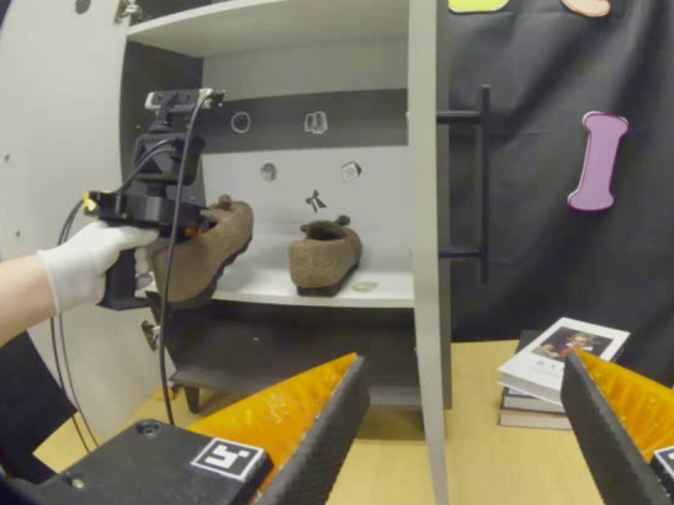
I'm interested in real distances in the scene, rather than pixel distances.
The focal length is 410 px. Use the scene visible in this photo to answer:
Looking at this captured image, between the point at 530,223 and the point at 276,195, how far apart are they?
24.52 inches

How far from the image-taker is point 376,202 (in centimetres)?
77.8

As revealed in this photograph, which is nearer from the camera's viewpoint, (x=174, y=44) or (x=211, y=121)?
(x=174, y=44)

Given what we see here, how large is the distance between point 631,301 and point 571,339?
1.349 feet

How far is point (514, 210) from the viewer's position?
90.6 cm

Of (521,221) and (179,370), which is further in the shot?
(521,221)

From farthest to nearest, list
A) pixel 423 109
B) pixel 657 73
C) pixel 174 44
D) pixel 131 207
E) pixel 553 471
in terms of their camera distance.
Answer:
pixel 657 73
pixel 174 44
pixel 553 471
pixel 131 207
pixel 423 109

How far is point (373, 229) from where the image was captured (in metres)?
0.80

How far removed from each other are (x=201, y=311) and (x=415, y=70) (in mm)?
735

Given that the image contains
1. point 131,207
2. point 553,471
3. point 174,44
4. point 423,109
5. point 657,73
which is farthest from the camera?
point 657,73

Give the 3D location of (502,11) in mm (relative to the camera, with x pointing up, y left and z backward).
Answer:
(713, -384, -777)

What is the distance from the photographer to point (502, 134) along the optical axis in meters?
0.87

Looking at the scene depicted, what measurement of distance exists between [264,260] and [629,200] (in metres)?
0.89

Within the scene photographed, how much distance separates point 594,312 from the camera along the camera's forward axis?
916 mm

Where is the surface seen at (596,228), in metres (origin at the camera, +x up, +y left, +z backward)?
(0.058, -0.661, -0.851)

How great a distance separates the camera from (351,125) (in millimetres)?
741

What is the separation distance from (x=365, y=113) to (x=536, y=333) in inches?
25.66

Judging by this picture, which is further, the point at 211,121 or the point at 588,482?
the point at 211,121

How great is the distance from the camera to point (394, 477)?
0.52 m

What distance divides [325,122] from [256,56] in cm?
23.4

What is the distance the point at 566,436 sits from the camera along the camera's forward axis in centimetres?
51.6

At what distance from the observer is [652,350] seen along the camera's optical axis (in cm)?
87.4

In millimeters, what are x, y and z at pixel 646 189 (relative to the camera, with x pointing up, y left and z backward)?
(171, -781, -767)
